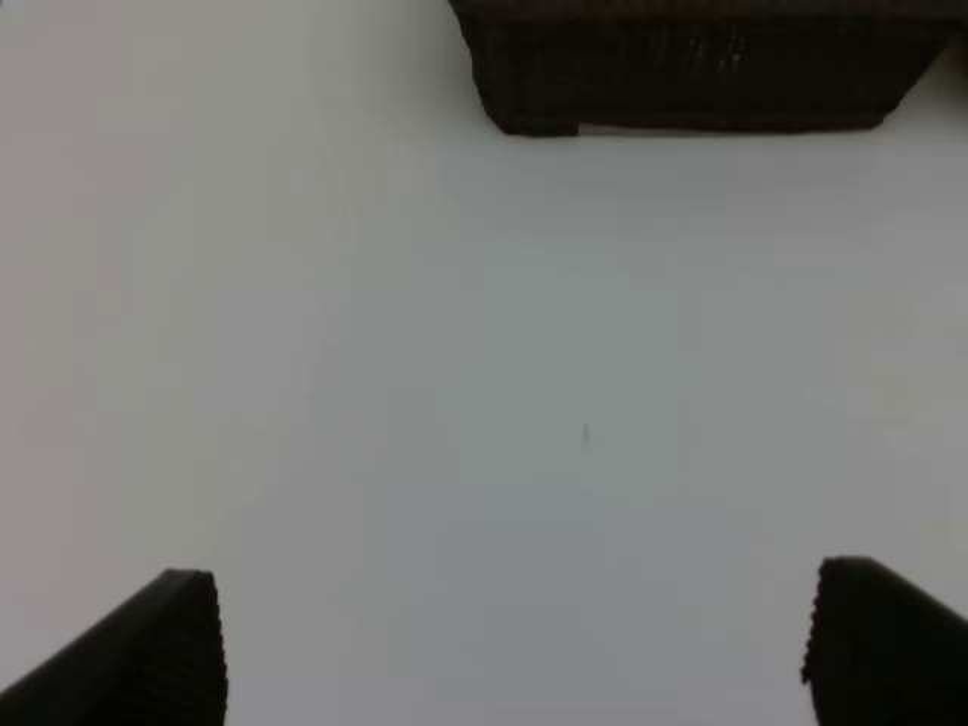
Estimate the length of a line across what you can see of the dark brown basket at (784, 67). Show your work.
Real size: about 24.0 cm
Opposite edges: (474, 68), (926, 68)
Size in the image = 926 - 474 = 452 px
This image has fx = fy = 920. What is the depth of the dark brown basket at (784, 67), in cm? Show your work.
Depth = focal length * real size / size in the image = 920 * 24.0 / 452 = 48.8 cm
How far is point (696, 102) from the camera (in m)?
0.509
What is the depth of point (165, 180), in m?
0.512
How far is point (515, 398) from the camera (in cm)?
43.4
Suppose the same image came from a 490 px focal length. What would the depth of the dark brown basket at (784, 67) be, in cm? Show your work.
Depth = focal length * real size / size in the image = 490 * 24.0 / 452 = 26.0 cm
